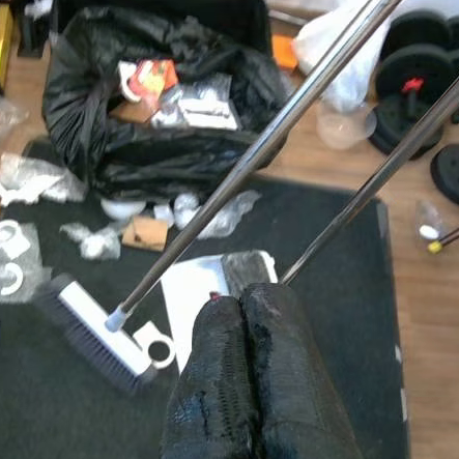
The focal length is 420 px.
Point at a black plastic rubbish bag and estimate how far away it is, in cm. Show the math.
Position in the image: (127, 161)
Endpoints: (109, 196), (195, 21)
Size in pixels = sqrt((195 - 109)^2 + (196 - 21)^2) = 195 px
Physical size: about 43.9 cm
Depth = focal length * physical size / size in pixels = 420 * 43.9 / 195 = 94.6 cm
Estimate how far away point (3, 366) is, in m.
0.782
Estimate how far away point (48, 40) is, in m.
1.176
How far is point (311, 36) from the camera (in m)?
1.188
